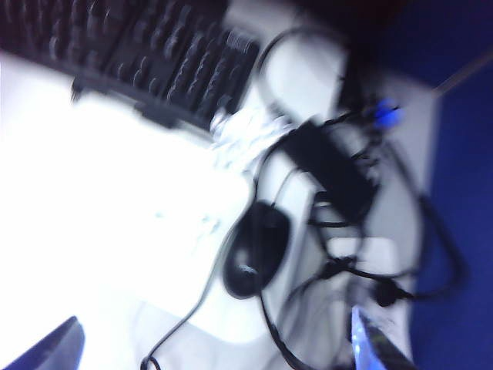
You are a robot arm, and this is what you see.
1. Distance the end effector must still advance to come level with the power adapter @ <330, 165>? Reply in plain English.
About 32.4 centimeters along the axis.
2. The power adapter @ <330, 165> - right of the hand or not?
Yes
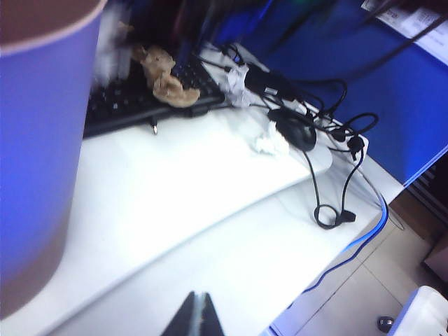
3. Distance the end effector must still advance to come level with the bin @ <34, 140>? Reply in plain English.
About 6.7 centimeters along the axis.
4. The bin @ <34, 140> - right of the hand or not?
No
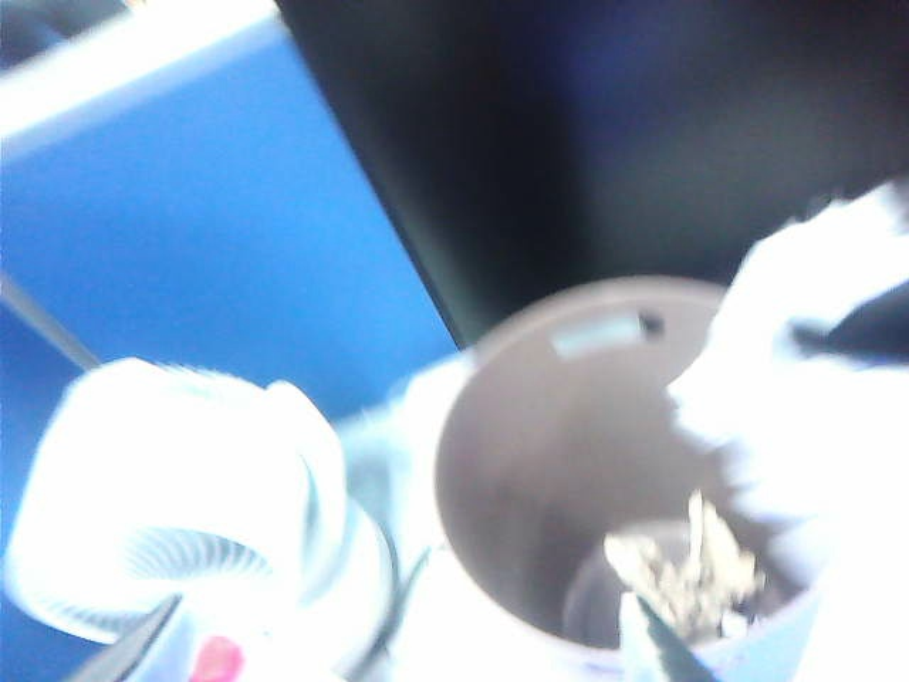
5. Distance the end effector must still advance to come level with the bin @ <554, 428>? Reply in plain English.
About 28.8 centimeters along the axis.
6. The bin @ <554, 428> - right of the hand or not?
Yes
